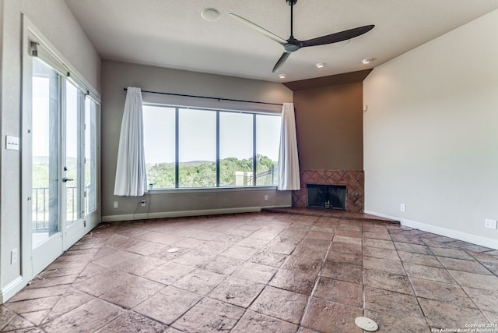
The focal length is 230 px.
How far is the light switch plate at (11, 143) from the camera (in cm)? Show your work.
Opposite edges: (12, 136), (12, 150)
Real size: about 11.9 cm
Size in pixels = 150 - 136 = 14 px
Depth = focal length * real size / size in pixels = 230 * 11.9 / 14 = 195.5 cm
